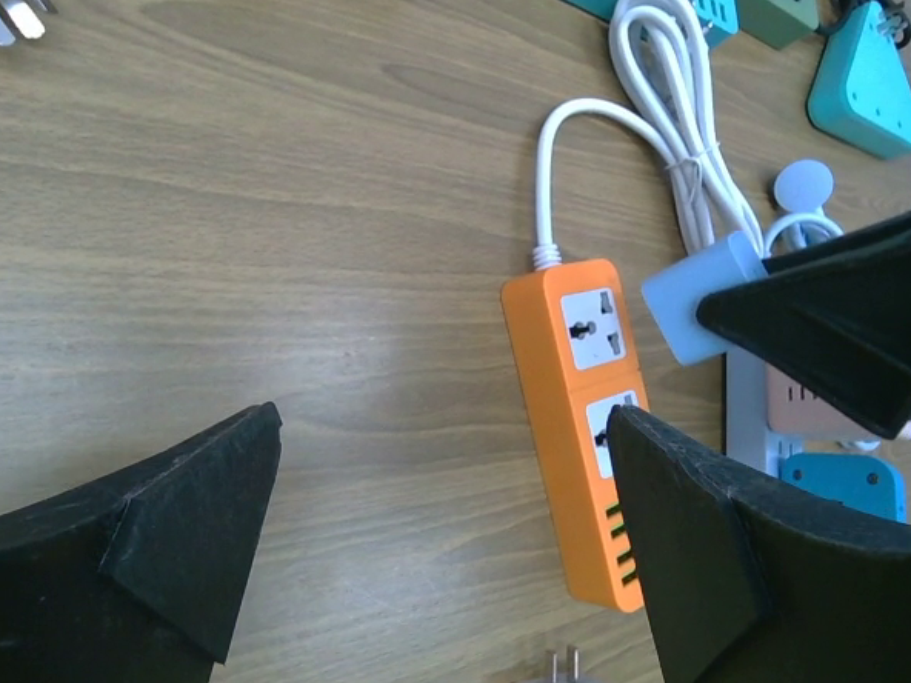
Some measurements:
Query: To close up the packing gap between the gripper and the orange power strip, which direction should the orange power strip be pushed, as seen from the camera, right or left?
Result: left
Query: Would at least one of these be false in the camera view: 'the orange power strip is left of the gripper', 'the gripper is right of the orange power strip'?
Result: yes
